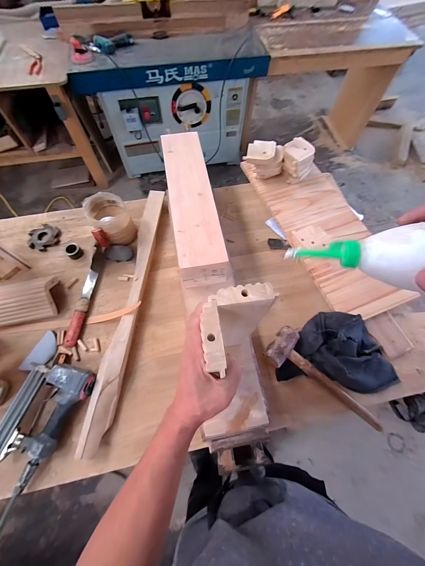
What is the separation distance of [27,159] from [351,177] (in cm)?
235.6

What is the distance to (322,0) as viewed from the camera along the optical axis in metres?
1.45

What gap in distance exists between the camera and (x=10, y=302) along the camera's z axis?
65.3 cm

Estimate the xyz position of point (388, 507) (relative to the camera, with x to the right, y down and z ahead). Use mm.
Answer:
(856, 1095, 1150)

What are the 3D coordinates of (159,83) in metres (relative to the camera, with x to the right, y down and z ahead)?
(-0.291, -1.104, 1.304)

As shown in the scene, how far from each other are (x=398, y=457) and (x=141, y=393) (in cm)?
145.9

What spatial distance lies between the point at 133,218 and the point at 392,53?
184.9cm

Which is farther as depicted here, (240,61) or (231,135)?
(231,135)

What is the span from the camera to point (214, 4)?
49.18 inches

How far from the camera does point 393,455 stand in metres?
1.23

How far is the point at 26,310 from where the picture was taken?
673mm

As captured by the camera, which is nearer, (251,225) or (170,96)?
(251,225)

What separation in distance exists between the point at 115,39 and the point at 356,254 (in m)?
1.73

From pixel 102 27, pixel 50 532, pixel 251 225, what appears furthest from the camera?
pixel 102 27

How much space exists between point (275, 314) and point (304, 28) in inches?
67.97

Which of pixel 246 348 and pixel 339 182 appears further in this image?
pixel 339 182

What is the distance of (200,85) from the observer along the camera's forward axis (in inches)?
53.66

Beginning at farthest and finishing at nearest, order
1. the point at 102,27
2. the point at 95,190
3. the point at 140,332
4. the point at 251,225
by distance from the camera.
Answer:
the point at 95,190, the point at 102,27, the point at 251,225, the point at 140,332

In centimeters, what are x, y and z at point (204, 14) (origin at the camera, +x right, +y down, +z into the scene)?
(-4.5, -144.6, 127.0)

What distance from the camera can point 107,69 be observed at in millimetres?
1216

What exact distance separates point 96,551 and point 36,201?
214.1 centimetres

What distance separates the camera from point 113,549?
251mm

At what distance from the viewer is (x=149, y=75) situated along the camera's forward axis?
1.27 metres
